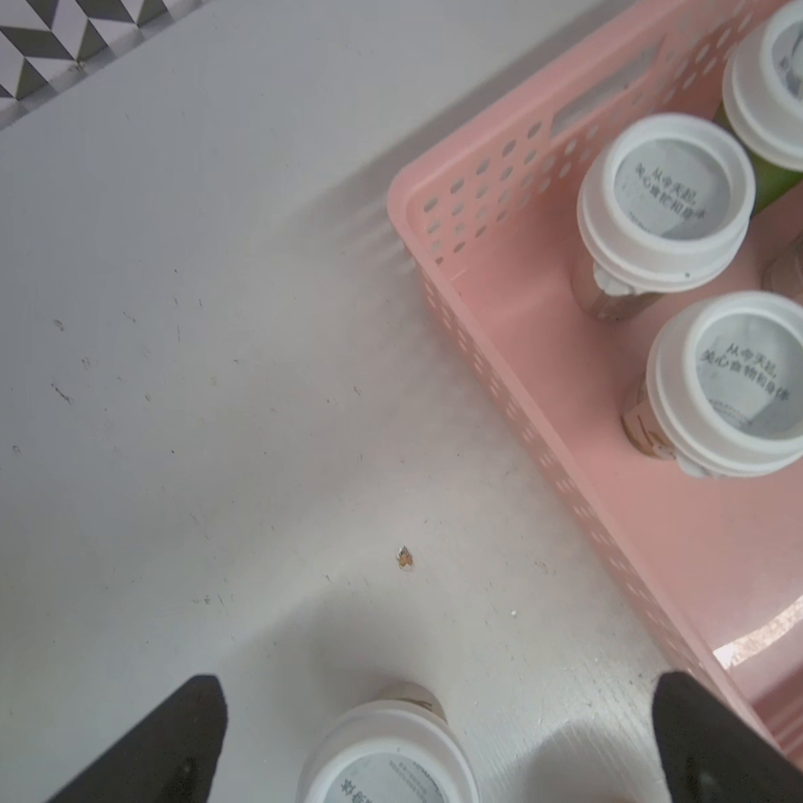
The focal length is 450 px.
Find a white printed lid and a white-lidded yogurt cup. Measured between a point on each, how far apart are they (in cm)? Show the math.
White printed lid: pixel (666, 193), depth ≈ 20.2 cm
White-lidded yogurt cup: pixel (733, 405), depth ≈ 18.4 cm
Offset across the image ≈ 9.1 cm
Depth offset = 20.2 - 18.4 = 1.8 cm
Total distance = √(offset across the image² + depth offset²) = √(9.1² + 1.8²) = 9.3 cm
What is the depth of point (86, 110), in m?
0.305
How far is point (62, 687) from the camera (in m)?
0.250
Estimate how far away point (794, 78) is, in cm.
20.9
